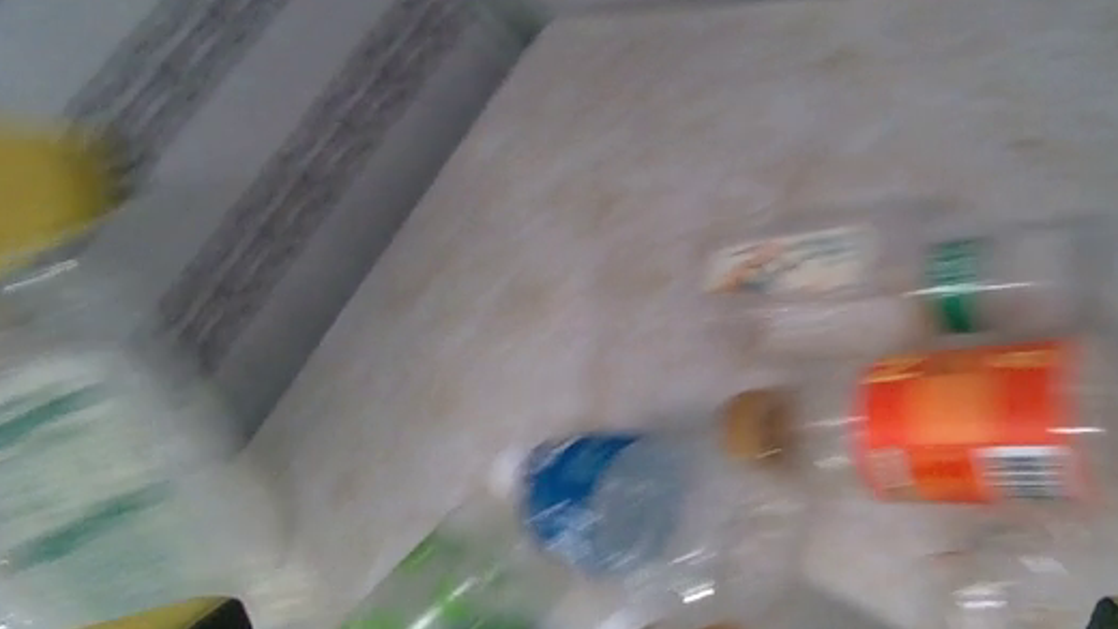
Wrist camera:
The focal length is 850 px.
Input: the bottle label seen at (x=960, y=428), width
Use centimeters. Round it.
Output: approximately 5 cm
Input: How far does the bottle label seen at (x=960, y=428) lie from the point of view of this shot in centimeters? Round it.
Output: approximately 29 cm
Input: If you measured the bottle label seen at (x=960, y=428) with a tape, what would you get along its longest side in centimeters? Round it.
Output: approximately 8 cm
